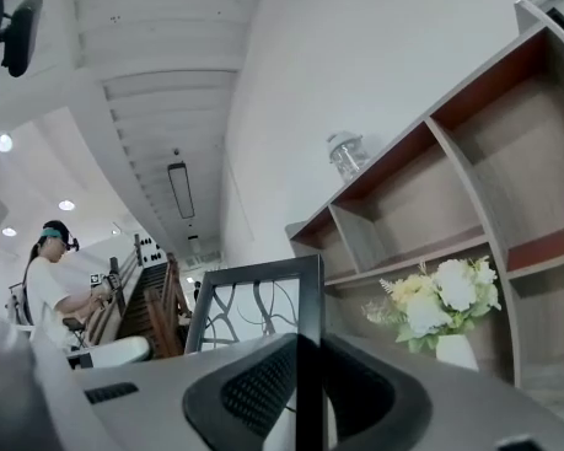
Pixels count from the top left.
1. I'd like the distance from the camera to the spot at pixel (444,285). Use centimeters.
Somewhere near 18.0 cm.
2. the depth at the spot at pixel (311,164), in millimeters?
Maybe 751 mm.
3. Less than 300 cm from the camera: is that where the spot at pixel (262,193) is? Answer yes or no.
yes
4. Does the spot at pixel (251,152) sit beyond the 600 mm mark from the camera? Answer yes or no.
yes
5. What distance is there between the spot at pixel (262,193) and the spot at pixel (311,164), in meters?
~0.630 m
